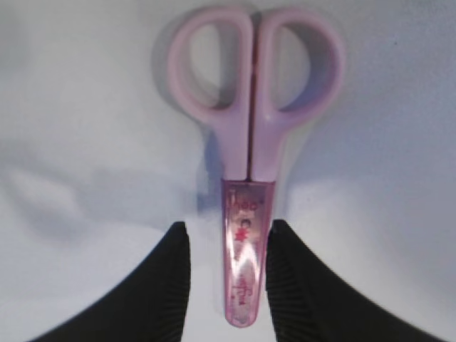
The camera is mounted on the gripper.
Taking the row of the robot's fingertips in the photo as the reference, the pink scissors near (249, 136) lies above it.
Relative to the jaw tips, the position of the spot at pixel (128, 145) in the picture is higher.
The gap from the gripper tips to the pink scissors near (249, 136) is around 0.03 m.
